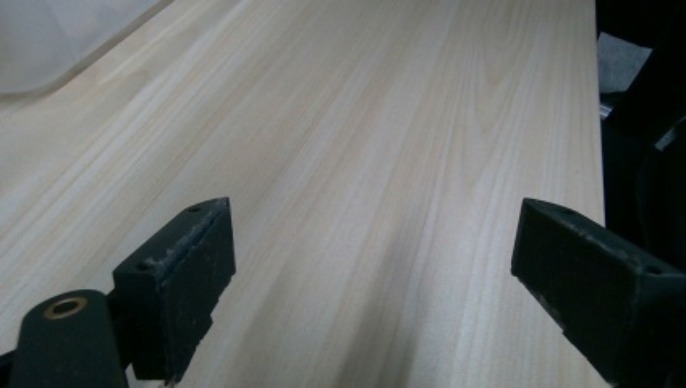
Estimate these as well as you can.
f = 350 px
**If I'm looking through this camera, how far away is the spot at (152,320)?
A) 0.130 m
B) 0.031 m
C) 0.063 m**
C)

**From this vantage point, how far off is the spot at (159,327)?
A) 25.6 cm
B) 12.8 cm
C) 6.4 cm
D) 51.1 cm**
C)

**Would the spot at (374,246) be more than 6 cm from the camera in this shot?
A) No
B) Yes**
B)

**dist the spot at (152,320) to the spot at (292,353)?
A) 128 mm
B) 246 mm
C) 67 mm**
C)

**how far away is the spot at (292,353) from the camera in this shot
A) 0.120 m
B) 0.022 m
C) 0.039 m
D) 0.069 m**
A)

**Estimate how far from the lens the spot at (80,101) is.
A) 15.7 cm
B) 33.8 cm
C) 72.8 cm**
A)

